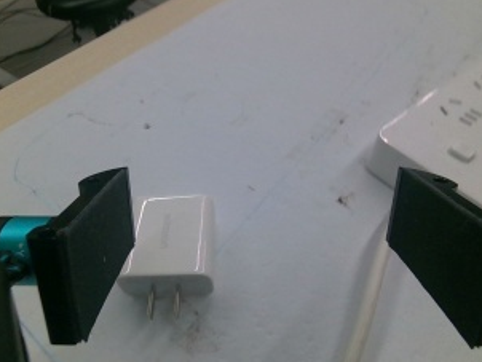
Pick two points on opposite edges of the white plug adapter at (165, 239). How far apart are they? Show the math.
Real size ~ 5.1 cm
Edge pixels: (165, 198), (165, 294)
Size in pixels = 294 - 198 = 96 px
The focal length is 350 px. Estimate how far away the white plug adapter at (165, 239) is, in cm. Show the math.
Distance = focal length * real size / size in pixels = 350 * 5.1 / 96 = 18.6 cm
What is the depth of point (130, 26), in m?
0.391
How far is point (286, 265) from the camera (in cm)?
19.4
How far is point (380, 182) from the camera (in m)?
0.227
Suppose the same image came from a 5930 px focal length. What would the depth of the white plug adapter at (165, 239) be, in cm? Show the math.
Distance = focal length * real size / size in pixels = 5930 * 5.1 / 96 = 315.0 cm
